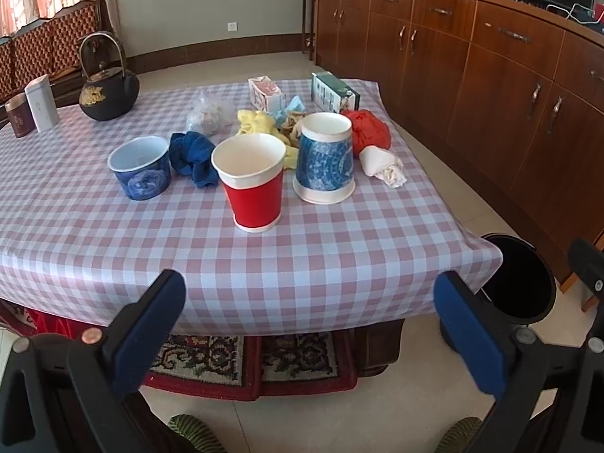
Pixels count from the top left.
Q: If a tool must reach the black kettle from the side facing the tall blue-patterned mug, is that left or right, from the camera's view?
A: right
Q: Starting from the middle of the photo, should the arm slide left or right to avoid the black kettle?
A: right
